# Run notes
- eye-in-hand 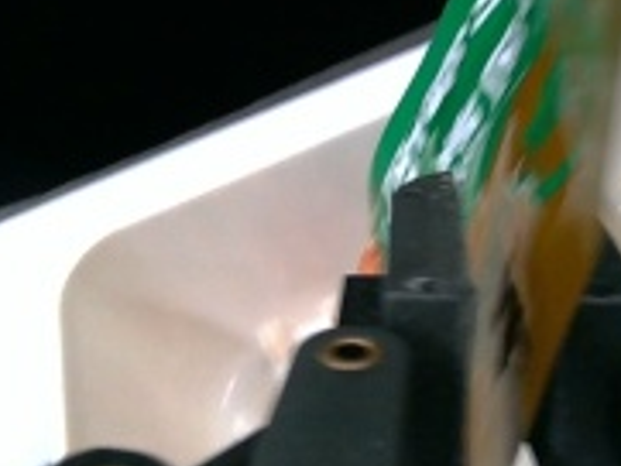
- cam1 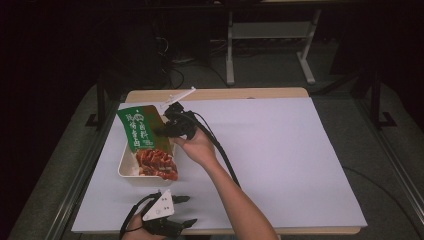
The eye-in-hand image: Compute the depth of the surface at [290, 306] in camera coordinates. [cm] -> 28.1
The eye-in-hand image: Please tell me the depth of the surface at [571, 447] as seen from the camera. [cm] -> 7.5
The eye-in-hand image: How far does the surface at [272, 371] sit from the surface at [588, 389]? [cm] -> 22.0
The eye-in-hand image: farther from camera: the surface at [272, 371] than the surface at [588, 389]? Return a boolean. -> True
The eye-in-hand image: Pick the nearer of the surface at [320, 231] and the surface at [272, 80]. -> surface at [320, 231]
